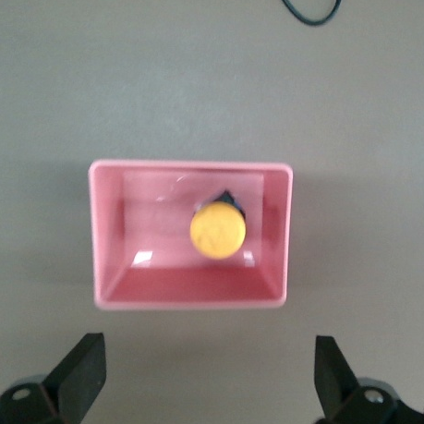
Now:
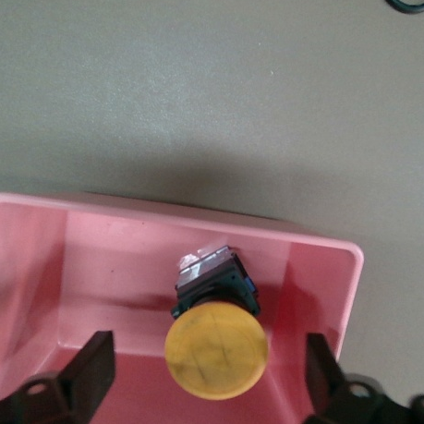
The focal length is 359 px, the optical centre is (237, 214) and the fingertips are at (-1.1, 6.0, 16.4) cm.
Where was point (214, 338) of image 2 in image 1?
[215, 220]
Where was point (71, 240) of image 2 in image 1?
[127, 197]
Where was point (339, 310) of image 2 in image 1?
[285, 207]
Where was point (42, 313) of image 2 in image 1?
[117, 239]
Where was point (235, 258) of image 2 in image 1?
[227, 193]
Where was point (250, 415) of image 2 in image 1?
[247, 281]
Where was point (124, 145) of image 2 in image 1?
[151, 134]
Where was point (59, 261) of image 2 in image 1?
[122, 212]
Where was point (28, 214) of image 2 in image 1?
[108, 176]
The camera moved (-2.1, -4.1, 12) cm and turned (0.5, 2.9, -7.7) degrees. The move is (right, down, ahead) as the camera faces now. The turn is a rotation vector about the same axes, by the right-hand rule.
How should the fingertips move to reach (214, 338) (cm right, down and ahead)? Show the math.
Same point in image 1: (215, 220)
Lens distortion: small
With the camera's turn undone = (215, 220) rotated by (-0.5, -2.9, 7.7) degrees = (196, 219)
Shift in y = 219 - 338 = -119 px
Pixels from centre = 219 - 214 = 5 px
Depth = (focal length * move down - pixels from centre * move ahead) / shift = (359 * (-4.1) - 5 * 12) / (-119) = (-1471.9 - 60) / (-119) = -1531.9 / (-119) = 12.9 cm
Right of the camera = (x - centre x) * depth / focal length = (214 - 237) * 12.9 / 359 = -0.8 cm
Down from the camera = (y - centre y) * depth / focal length = (338 - 214) * 12.9 / 359 = 4.5 cm
Offset = (right, down, depth) - fingertips = (-0.8, 4.5, 12.9) - (-1.1, 6.0, 16.4) = (0.3, -1.5, -3.5) cm
Would closing now pinch that exact spot? no
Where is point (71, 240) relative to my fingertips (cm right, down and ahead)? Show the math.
Same point in image 1: (127, 197)
Lens distortion: small
With the camera's turn undone = (127, 197) rotated by (-0.5, -2.9, 7.7) degrees = (110, 184)
Shift in y = 184 - 240 = -56 px
Pixels from centre = 184 - 214 = -30 px
Depth = (focal length * move down - pixels from centre * move ahead) / shift = (359 * (-4.1) - (-30) * 12) / (-56) = (-1471.9 - (-360)) / (-56) = -1111.9 / (-56) = 19.9 cm
Right of the camera = (x - centre x) * depth / focal length = (71 - 237) * 19.9 / 359 = -9.2 cm
Down from the camera = (y - centre y) * depth / focal length = (240 - 214) * 19.9 / 359 = 1.4 cm
Offset = (right, down, depth) - fingertips = (-9.2, 1.4, 19.9) - (-1.1, 6.0, 16.4) = (-8.1, -4.6, 3.5) cm
Would closing now pinch that exact spot? no
